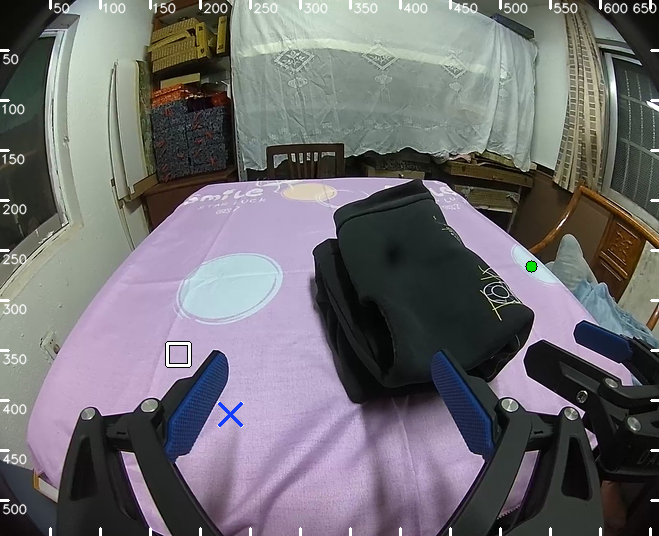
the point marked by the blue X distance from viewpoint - 7.3 inches
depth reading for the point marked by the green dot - 16.0 inches
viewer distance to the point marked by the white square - 9.1 inches
